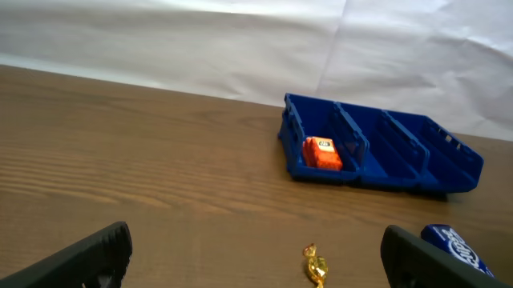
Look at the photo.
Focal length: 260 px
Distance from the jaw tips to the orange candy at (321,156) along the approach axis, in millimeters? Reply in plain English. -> Along the gripper's pointing direction, the orange candy at (321,156) lies ahead of the fingertips by 275 millimeters.
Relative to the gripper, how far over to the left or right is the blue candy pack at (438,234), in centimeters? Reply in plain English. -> To line the gripper up with the blue candy pack at (438,234), it needs to move 22.2 centimeters right.
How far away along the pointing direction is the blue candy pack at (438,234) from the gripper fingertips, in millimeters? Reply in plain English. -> The blue candy pack at (438,234) lies ahead of the gripper tips, along the gripper axis, by 180 millimeters.
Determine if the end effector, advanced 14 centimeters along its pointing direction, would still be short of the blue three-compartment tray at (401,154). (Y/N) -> Y
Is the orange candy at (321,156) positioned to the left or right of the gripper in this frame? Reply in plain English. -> To center on the orange candy at (321,156), the arm must translate right.
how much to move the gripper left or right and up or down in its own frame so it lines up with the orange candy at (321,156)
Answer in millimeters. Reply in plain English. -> To center the orange candy at (321,156) on the tool axis, the gripper moves 88 millimeters right and 115 millimeters down.
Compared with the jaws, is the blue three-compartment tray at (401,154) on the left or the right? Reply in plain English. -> To line up with the blue three-compartment tray at (401,154), the gripper must shift right.
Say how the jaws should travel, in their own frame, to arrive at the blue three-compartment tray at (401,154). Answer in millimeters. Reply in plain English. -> The hand-frame displacement from the fingertips to the blue three-compartment tray at (401,154) is 230 millimeters right, 132 millimeters down and 321 millimeters forward.
